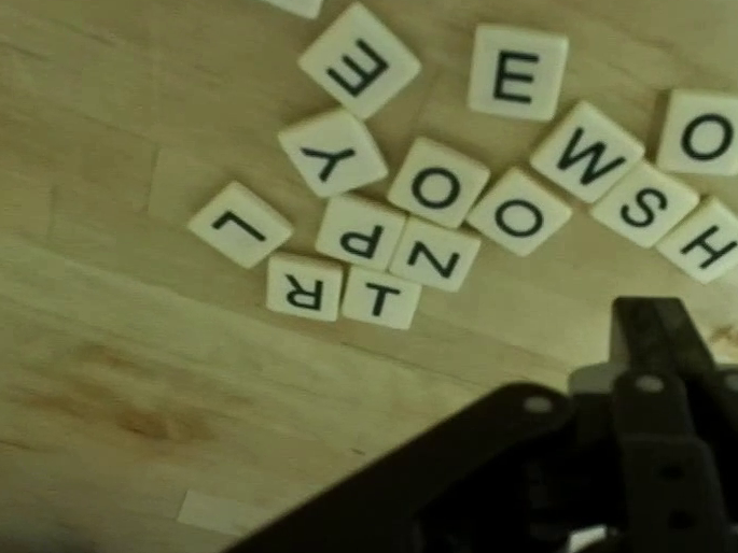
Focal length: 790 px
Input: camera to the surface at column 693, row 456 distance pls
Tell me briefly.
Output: The surface at column 693, row 456 sits 3.7 in from the camera.
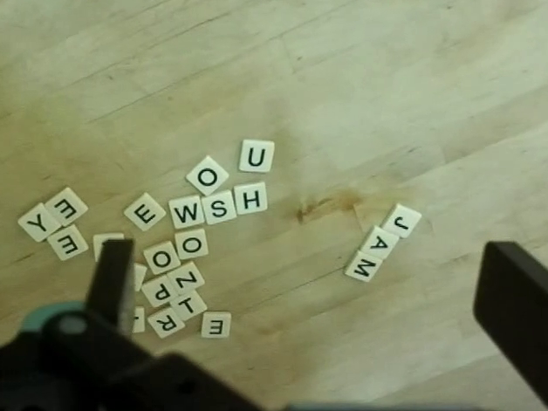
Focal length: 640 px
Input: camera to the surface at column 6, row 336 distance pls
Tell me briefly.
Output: The surface at column 6, row 336 sits 15.5 in from the camera.
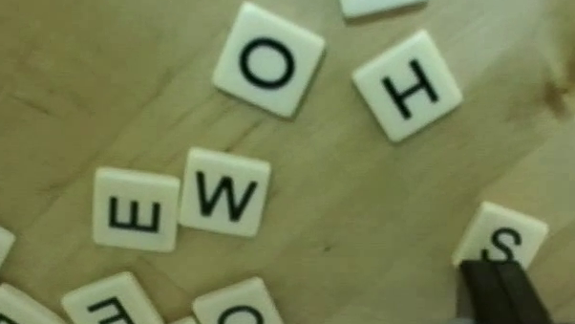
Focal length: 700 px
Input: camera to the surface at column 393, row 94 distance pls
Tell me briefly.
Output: The surface at column 393, row 94 sits 6.0 in from the camera.
